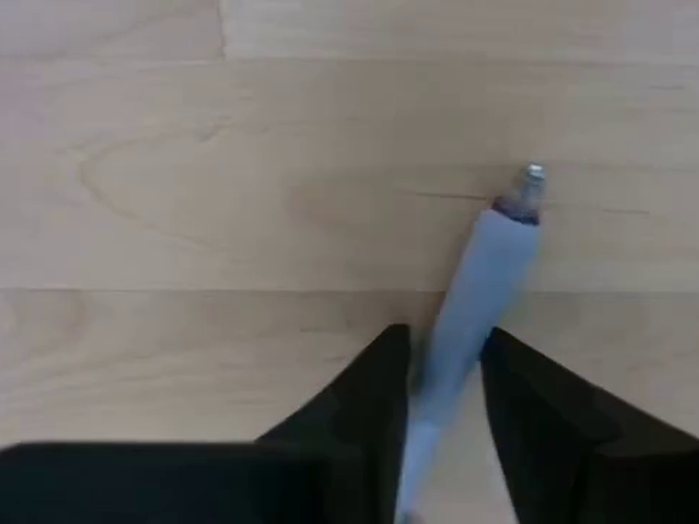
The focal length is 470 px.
How far back from the lens is the blue-grey pen located at 487,270? Tell me briefly. Looks like 8.4 centimeters.
Say the depth of point 162,192. Tell me briefly. Looks like 8.7 centimeters.
distance from point 213,239 to the blue-grey pen located at 487,270? Tell me briefly. Roughly 5.1 centimeters in a straight line.
